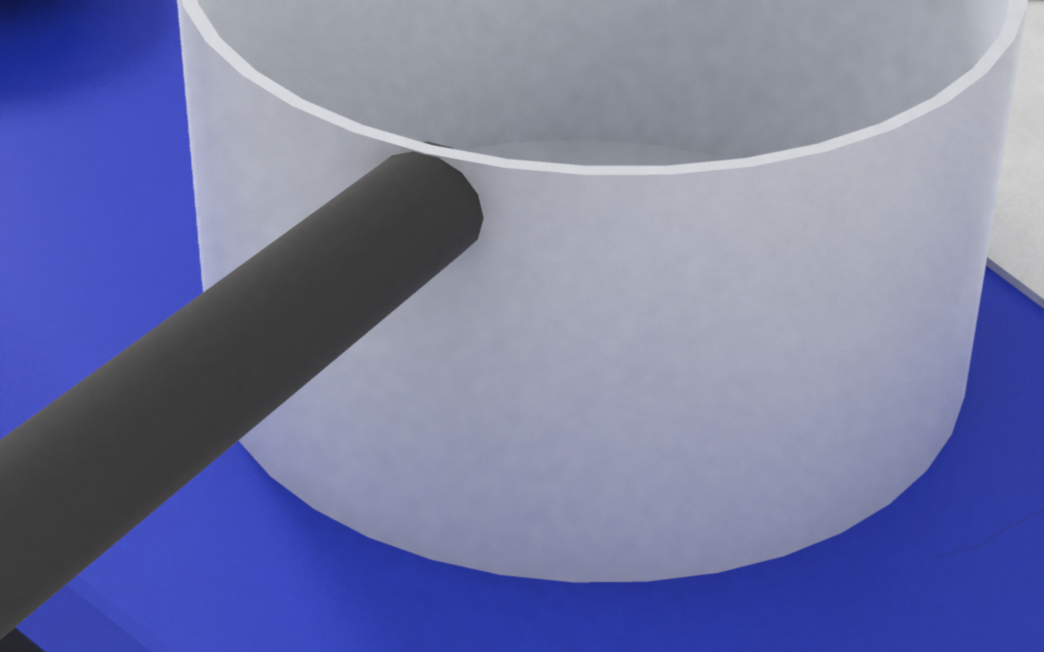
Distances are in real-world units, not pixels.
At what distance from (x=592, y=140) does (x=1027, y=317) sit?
0.117m

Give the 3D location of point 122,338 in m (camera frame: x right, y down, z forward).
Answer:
(-0.087, 0.003, 0.632)

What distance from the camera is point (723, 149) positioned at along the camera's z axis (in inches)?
27.15

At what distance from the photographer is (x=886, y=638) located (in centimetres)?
55.4

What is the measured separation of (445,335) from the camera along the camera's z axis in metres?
0.537

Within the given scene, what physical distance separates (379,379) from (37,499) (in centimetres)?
16.4

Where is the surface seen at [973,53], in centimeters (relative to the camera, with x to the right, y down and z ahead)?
(9.5, -5.7, 60.9)

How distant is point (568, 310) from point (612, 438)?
3.1cm

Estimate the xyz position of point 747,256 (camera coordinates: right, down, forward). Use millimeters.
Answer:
(41, -13, 525)

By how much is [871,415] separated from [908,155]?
60 mm

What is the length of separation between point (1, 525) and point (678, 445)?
19.1 centimetres

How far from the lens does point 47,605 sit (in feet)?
1.890

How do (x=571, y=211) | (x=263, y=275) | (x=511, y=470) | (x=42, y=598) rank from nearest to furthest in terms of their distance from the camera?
(x=42, y=598), (x=263, y=275), (x=571, y=211), (x=511, y=470)

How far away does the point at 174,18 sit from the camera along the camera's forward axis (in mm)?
752

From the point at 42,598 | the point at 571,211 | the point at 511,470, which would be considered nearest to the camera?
the point at 42,598

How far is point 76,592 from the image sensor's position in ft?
1.851

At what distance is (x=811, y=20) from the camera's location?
0.659 metres

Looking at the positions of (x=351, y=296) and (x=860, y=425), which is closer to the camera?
(x=351, y=296)

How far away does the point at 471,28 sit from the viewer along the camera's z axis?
0.675 meters

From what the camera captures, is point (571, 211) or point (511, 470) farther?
point (511, 470)

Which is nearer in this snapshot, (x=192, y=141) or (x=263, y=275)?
(x=263, y=275)

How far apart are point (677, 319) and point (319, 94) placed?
6.18 inches

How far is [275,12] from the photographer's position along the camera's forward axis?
2.081ft
